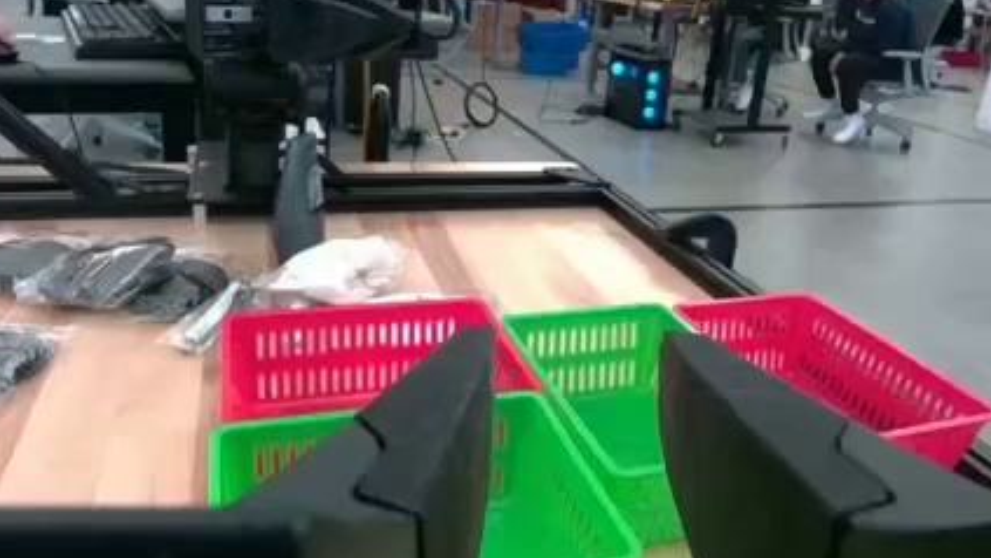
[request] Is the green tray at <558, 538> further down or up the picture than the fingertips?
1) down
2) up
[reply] 1) down
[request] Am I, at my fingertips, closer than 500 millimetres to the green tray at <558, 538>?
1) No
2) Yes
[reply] 2) Yes
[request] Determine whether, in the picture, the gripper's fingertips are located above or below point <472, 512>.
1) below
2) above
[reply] 2) above
